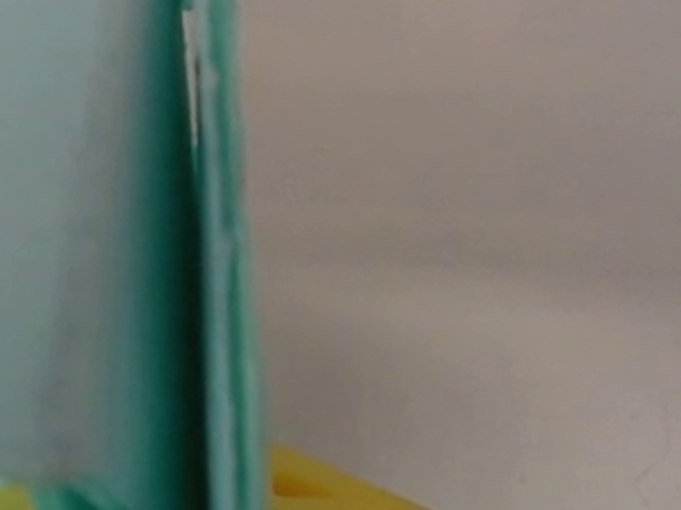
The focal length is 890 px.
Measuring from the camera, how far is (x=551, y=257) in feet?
0.739

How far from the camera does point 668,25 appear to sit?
0.775 feet

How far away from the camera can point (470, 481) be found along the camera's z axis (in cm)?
21.6

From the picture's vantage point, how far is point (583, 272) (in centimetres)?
22.5

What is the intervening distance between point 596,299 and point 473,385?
0.036 metres

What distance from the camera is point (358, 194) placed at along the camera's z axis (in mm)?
224

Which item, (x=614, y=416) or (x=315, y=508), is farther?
(x=614, y=416)

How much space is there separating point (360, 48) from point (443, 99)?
2.5 centimetres

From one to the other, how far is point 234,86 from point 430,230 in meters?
0.061

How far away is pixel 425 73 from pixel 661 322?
0.267ft

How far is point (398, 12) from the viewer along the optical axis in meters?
0.232

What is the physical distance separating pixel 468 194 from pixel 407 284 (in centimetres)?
2.7

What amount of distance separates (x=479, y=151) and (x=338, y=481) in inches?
6.01

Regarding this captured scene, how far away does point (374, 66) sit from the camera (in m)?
0.230

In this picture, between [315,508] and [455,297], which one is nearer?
[315,508]

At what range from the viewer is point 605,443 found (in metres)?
0.219

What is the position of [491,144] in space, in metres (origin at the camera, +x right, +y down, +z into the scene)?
(0.037, -0.028, 0.228)

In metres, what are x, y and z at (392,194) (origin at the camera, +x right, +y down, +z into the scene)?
(0.012, -0.015, 0.225)

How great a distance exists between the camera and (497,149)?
0.750 feet

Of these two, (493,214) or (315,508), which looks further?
(493,214)

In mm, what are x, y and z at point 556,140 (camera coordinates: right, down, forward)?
(53, -29, 230)
